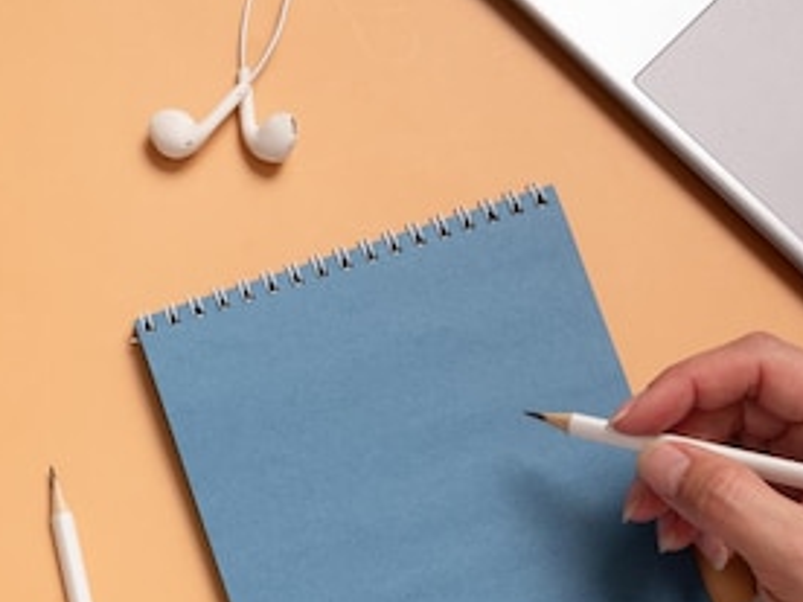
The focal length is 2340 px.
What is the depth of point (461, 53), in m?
0.79
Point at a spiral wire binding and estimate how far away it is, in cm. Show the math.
Location: (344, 260)
Edges: (135, 327), (551, 190)
Apparent size = √((551 − 135)² + (327 − 190)²) = 438 px
Physical size ≈ 14.5 cm
Distance from the camera = focal length × physical size / apparent size = 2340 × 14.5 / 438 = 77.5 cm
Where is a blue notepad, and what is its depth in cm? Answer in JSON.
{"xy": [440, 545], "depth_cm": 75.6}
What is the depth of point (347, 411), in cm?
76.7
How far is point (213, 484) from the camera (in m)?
0.77
